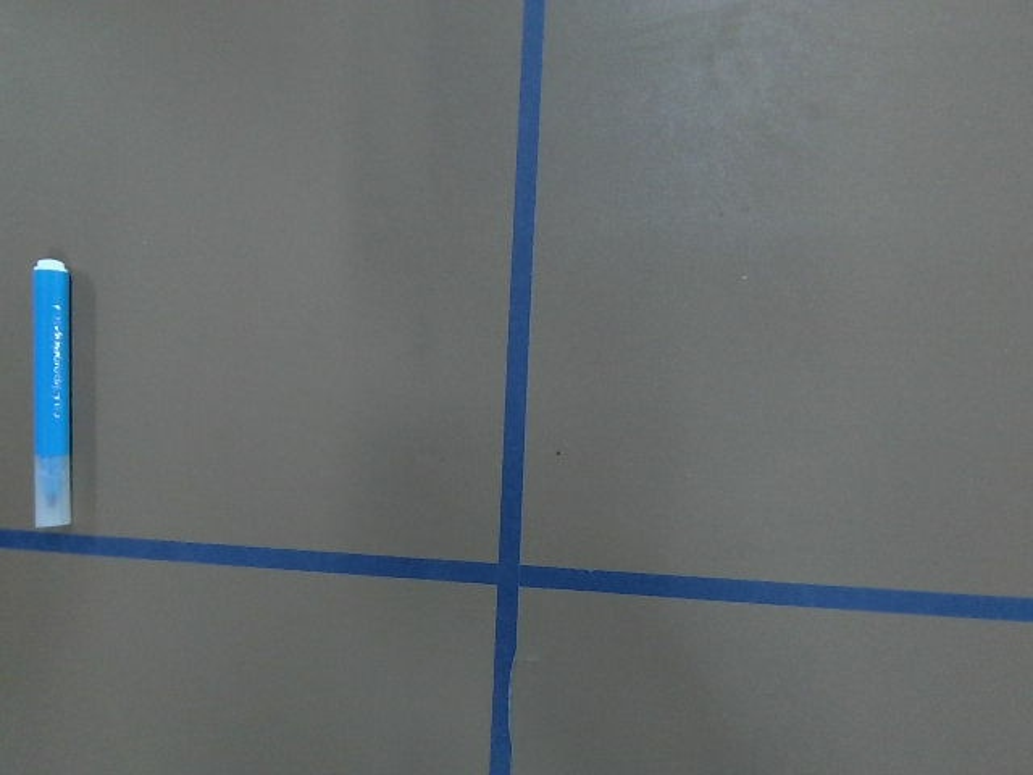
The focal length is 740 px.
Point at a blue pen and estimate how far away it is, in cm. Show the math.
Position in the image: (52, 283)
Opposite edges: (51, 259), (51, 525)
Size in pixels = 525 - 259 = 266 px
Real size ≈ 13.3 cm
Distance from the camera = focal length · real size / size in pixels = 740 · 13.3 / 266 = 37.0 cm
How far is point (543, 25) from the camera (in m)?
0.35
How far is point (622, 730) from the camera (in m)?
0.34
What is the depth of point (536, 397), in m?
0.34
